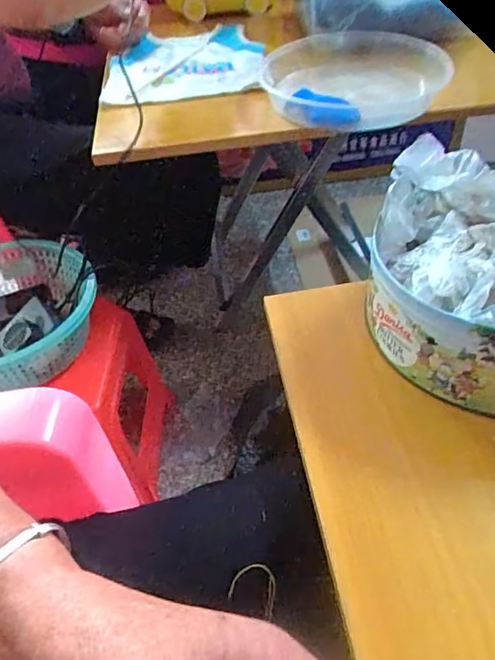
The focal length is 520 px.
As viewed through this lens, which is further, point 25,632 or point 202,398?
point 202,398

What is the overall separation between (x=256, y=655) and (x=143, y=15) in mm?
891

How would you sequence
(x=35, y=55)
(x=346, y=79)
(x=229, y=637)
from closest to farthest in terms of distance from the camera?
(x=229, y=637) → (x=346, y=79) → (x=35, y=55)

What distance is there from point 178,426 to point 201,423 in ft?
0.146

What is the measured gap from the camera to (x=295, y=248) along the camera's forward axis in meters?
1.295

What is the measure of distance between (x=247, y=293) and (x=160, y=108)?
1.556 feet

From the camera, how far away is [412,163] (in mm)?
339

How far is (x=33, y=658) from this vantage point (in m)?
0.166

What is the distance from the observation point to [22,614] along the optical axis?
0.175m

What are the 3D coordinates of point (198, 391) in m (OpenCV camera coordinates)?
(-0.096, 0.121, 1.029)

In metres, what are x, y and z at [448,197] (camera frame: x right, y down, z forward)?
(0.140, -0.092, 0.365)

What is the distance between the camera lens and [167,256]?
1001 millimetres

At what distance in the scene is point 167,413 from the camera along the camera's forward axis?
99.9cm

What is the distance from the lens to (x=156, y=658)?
154mm

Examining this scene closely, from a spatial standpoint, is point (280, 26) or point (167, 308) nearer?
point (280, 26)

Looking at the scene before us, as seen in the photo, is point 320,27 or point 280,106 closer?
point 280,106

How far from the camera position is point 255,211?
1467 millimetres

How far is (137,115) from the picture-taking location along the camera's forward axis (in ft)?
2.211

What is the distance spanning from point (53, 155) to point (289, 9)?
528mm

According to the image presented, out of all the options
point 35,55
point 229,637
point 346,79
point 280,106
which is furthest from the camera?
point 35,55

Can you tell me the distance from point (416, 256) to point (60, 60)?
904mm

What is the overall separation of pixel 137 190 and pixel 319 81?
33.4 cm

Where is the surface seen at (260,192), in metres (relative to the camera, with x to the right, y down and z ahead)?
(0.039, -0.401, 1.523)
